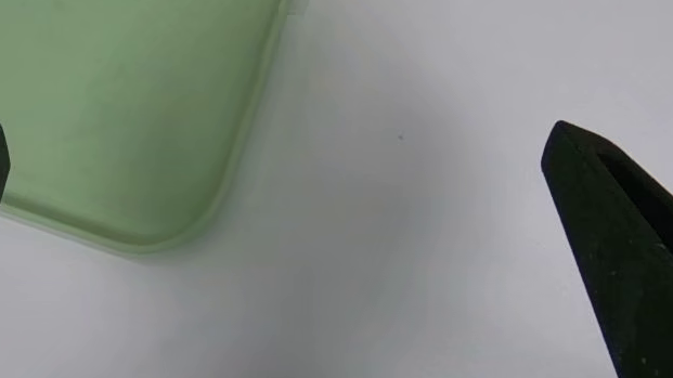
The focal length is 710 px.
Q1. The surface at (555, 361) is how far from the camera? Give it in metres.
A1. 0.253

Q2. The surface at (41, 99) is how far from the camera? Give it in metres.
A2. 0.282

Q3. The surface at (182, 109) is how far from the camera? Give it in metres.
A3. 0.278

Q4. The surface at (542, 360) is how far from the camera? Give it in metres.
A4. 0.254

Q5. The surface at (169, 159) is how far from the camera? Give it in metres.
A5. 0.274

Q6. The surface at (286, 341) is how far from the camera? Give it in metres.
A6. 0.260

